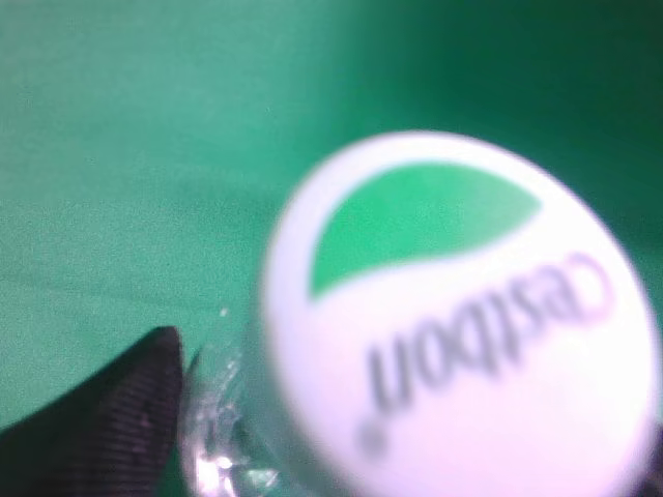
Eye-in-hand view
Prompt: Give me the range from the camera to the spot at pixel x=241, y=235.
(A) 9.8 in
(B) 2.1 in
(C) 5.9 in
(D) 3.5 in
Response: A

Prompt: Give me the range from the camera to the spot at pixel x=335, y=75.
(A) 12.2 in
(B) 25.6 in
Response: A

Prompt: Give me the range from the camera to the spot at pixel x=343, y=130.
(A) 11.4 in
(B) 23.2 in
(C) 95.8 in
(D) 47.1 in
Response: A

Prompt: Give me the range from the camera to the spot at pixel x=185, y=299.
(A) 27.1 in
(B) 15.7 in
(C) 9.1 in
(D) 47.0 in
Response: C

